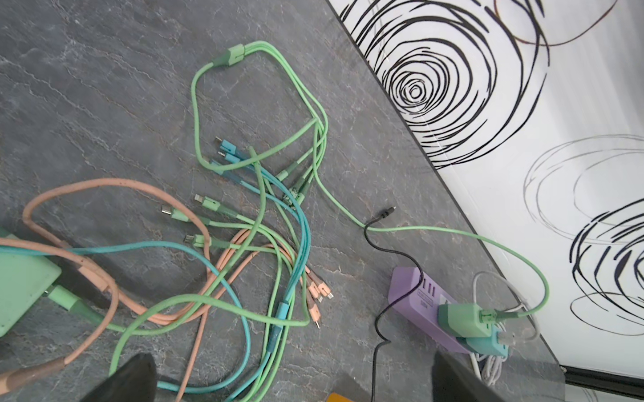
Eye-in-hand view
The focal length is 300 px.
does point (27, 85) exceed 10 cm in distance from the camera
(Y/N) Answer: Y
